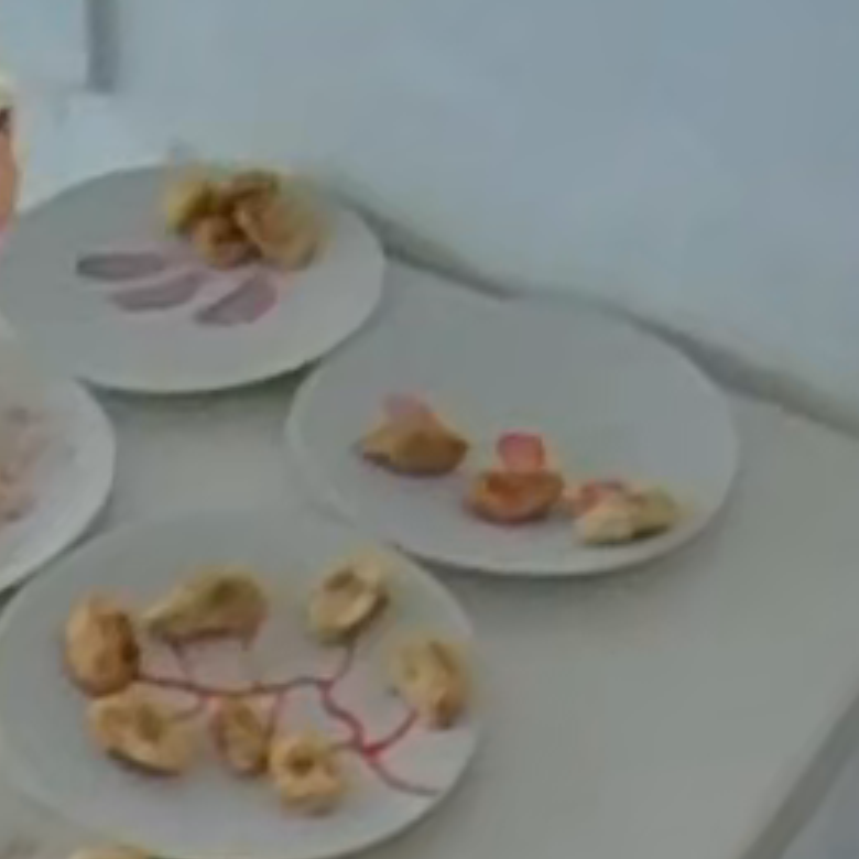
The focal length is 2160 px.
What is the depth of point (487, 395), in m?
1.004
